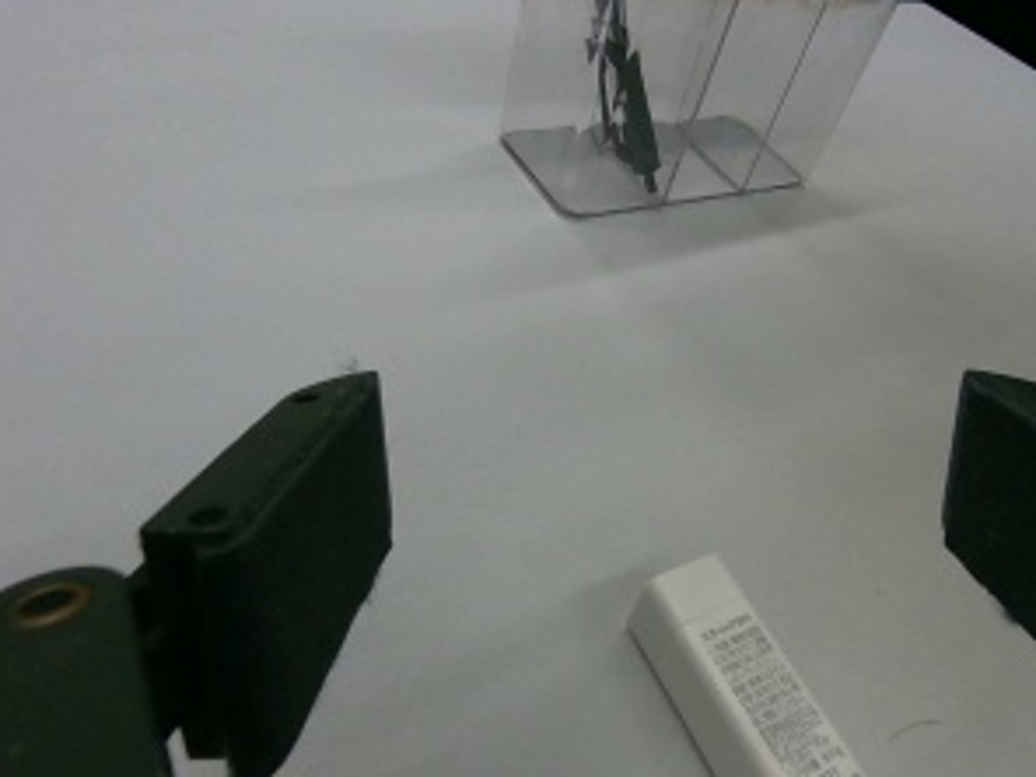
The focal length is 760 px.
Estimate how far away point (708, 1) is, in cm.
23.2
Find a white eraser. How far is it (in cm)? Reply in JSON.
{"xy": [764, 736], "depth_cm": 13.6}
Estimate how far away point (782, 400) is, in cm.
23.4
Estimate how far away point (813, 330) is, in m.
0.264
